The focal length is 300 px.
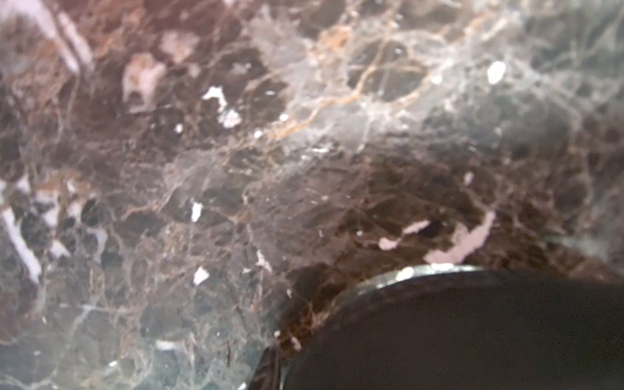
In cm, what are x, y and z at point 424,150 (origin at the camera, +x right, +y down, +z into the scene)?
(2.8, -1.0, 7.7)

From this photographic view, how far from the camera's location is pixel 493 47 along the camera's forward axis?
7.1 centimetres

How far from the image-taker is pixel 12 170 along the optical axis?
91 millimetres

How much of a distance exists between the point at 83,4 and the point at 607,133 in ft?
0.44

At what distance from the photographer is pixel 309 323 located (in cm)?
9.0

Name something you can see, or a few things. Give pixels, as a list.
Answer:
- strap (481,371)

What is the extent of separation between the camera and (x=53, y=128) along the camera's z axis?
0.285 feet

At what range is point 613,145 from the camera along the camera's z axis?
7.2 centimetres

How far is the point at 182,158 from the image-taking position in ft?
0.28

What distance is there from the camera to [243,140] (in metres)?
0.08

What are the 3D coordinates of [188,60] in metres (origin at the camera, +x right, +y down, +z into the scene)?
(-0.033, -0.033, 0.078)

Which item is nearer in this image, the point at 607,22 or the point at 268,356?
the point at 607,22

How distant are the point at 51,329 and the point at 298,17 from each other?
0.414ft

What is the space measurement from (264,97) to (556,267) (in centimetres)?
8.5

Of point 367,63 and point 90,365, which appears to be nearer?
point 367,63

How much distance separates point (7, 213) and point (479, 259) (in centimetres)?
14.5

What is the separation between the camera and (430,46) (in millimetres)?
72
